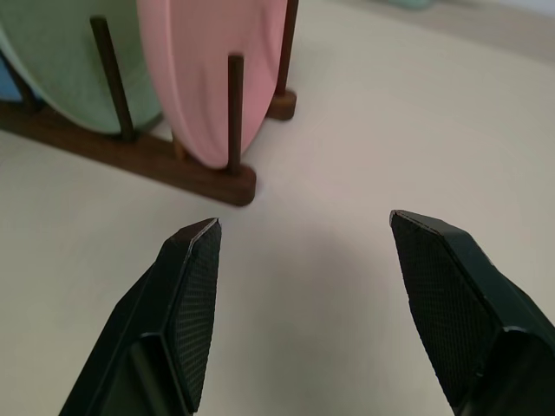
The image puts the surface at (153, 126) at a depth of 26 cm.
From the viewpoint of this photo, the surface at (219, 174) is 22 cm away.
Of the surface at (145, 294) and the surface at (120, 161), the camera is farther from the surface at (120, 161).
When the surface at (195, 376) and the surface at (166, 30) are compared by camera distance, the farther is the surface at (166, 30).
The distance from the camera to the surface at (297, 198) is 23 cm.
